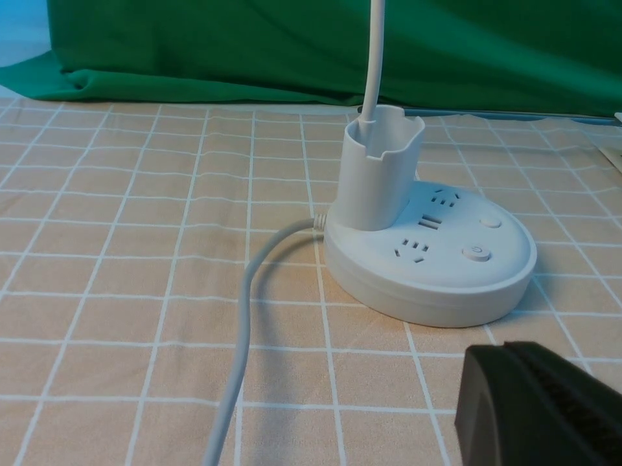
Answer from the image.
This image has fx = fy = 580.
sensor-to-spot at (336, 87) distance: 64 cm
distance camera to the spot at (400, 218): 39 cm
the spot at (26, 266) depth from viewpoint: 37 cm
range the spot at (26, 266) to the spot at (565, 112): 56 cm
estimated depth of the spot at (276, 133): 57 cm
